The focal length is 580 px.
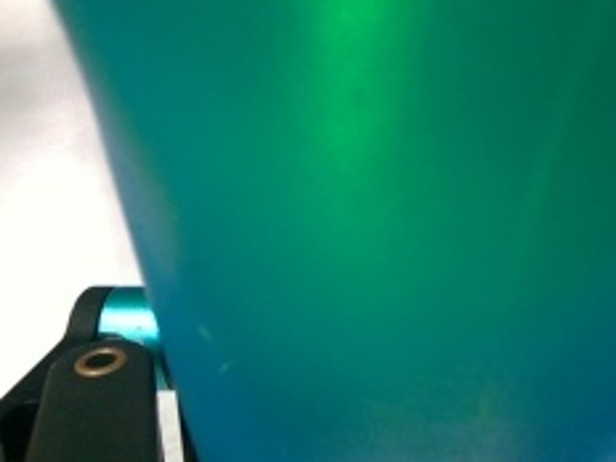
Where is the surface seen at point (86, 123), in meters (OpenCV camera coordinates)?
(-0.127, -0.062, 0.333)

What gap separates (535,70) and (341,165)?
0.015 meters

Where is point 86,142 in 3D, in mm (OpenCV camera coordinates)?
(-121, -49, 319)

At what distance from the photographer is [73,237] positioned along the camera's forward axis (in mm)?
270

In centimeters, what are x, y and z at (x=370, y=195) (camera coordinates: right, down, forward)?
(0.5, -0.3, 4.3)

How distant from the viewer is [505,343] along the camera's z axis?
0.163ft

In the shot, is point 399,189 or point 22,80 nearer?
point 399,189

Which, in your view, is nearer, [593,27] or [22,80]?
[593,27]

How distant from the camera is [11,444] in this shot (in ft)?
0.254

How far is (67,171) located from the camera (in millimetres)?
303

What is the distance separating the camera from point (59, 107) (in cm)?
34.2

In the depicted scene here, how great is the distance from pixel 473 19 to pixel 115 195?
0.275 metres

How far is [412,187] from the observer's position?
1.65 inches

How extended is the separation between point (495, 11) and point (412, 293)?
22 millimetres

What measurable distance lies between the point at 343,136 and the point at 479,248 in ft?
0.045

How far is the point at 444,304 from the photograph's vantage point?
0.048 meters

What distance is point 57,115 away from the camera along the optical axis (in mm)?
338

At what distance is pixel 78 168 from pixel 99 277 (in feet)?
0.259

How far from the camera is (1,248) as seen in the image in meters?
0.266

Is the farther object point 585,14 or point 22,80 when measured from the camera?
point 22,80
